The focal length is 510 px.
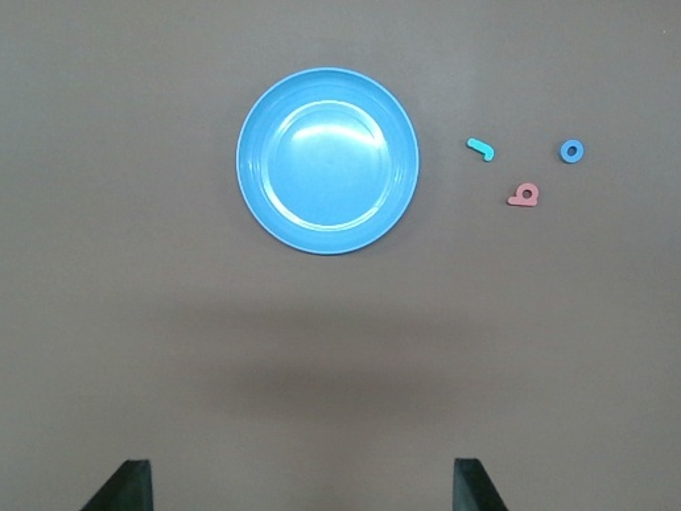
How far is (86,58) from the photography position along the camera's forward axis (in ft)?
1.857

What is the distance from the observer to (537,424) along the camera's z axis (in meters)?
0.620

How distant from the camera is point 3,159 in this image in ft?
1.906

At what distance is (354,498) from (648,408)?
1.246 feet

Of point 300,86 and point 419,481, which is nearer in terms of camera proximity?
point 300,86

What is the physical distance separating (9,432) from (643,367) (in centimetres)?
78.6

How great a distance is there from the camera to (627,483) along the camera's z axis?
630 mm

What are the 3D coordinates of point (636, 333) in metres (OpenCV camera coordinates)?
(0.353, 0.093, 0.604)

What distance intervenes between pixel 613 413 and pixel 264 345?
43.4cm

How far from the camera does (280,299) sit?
0.601 m

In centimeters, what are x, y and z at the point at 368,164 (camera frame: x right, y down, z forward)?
(3.1, -10.1, 57.4)

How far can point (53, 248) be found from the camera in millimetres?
594

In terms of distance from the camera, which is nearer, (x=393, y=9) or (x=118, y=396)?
(x=393, y=9)

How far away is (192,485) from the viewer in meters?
0.633

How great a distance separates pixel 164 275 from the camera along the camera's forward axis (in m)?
0.598

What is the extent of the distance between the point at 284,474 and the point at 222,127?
42.6cm

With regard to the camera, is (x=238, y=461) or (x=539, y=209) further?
(x=238, y=461)

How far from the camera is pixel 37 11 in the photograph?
56.0 cm

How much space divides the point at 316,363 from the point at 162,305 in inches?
7.67

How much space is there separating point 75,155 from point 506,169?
487 mm

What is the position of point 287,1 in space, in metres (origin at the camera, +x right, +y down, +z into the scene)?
(-0.058, -0.272, 0.557)
